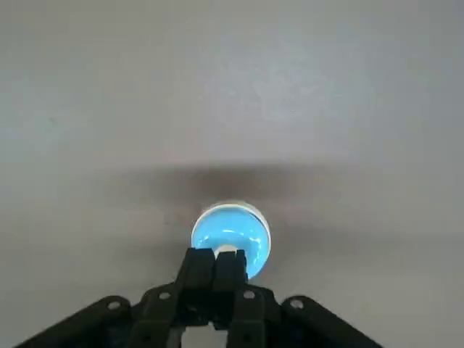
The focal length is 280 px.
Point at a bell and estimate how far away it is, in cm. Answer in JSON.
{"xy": [226, 233], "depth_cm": 19.8}
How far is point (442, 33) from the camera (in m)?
0.20
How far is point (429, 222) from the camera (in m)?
0.22
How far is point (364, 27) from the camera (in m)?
0.20
